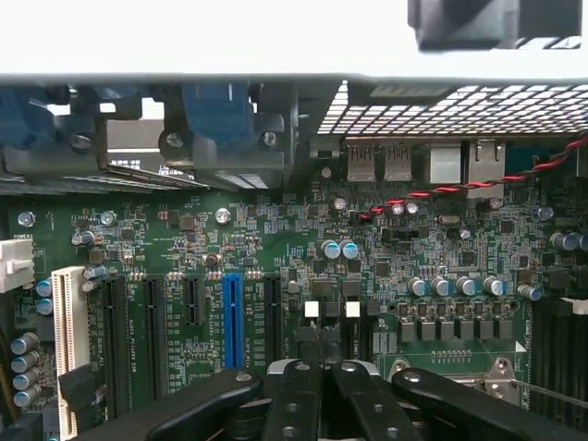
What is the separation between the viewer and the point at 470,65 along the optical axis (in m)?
0.041

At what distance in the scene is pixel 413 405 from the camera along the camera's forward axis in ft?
0.307

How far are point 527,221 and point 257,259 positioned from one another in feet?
0.480

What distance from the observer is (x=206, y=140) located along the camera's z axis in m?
0.078

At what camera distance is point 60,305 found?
0.174 m

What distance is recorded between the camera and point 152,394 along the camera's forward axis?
18.8 cm

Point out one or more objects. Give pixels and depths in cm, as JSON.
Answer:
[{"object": "green main board", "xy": [276, 230], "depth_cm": 19.1}]

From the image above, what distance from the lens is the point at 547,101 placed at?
0.108 metres

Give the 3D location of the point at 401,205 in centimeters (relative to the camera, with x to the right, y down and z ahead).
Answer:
(5.3, -0.7, 18.0)

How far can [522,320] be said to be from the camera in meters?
0.197

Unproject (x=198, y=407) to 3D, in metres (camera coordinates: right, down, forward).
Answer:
(-0.022, 0.043, 0.082)

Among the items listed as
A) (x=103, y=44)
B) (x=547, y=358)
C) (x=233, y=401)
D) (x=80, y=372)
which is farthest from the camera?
(x=547, y=358)

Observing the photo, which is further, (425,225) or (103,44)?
(425,225)

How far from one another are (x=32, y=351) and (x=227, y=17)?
21.7 cm

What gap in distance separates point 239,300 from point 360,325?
0.211 feet

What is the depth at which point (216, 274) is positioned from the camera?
0.190m

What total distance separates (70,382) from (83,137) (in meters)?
0.144

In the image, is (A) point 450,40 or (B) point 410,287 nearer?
(A) point 450,40
